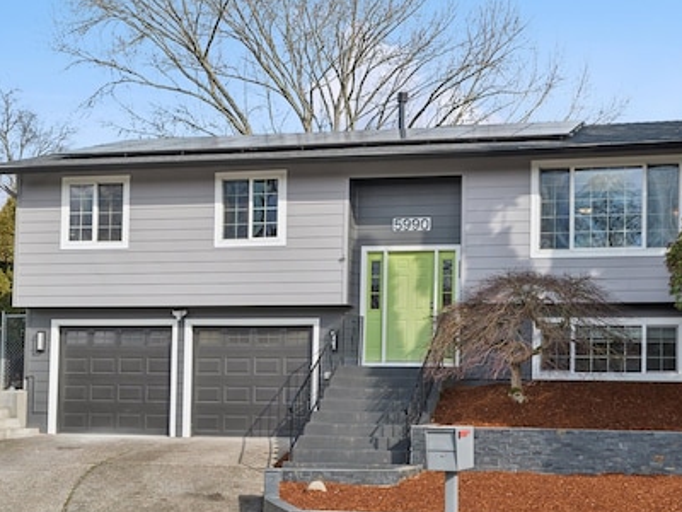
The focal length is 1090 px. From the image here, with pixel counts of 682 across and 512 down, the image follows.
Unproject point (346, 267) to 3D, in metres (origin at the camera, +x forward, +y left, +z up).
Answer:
(18.89, -0.11, -0.19)

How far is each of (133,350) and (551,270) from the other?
791 cm

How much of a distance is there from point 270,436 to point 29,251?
230 inches

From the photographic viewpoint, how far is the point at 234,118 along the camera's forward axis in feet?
115

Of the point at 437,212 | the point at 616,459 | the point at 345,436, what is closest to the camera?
the point at 616,459

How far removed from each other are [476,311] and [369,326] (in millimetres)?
3948

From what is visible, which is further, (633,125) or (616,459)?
(633,125)

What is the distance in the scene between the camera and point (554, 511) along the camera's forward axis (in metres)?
12.0

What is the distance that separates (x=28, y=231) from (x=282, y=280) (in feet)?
17.0

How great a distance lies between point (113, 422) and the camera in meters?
20.3

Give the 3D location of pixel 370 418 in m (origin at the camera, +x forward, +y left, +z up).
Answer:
(16.50, -0.45, -2.48)

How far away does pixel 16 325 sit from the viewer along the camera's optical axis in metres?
22.2

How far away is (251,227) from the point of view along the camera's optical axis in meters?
19.7

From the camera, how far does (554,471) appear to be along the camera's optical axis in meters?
13.9

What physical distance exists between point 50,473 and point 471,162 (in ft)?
27.6

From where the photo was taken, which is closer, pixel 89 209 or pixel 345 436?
pixel 345 436

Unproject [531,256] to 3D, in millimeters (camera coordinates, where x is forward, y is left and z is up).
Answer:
(17995, -3173, -12)

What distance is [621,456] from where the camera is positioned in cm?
1359

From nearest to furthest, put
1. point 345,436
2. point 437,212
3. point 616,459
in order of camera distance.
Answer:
point 616,459
point 345,436
point 437,212

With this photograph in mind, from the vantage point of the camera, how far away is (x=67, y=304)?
2041cm

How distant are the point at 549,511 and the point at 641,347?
624cm

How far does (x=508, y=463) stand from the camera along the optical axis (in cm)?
1422

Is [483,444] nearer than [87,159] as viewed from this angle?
Yes
